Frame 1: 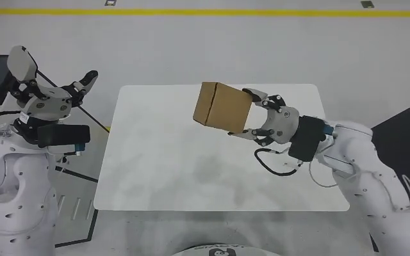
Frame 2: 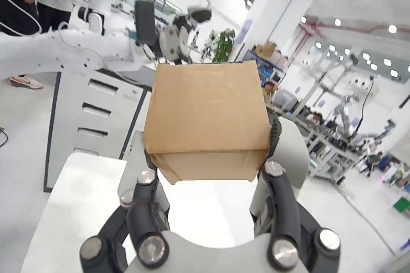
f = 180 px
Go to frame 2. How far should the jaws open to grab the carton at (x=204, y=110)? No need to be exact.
73 millimeters
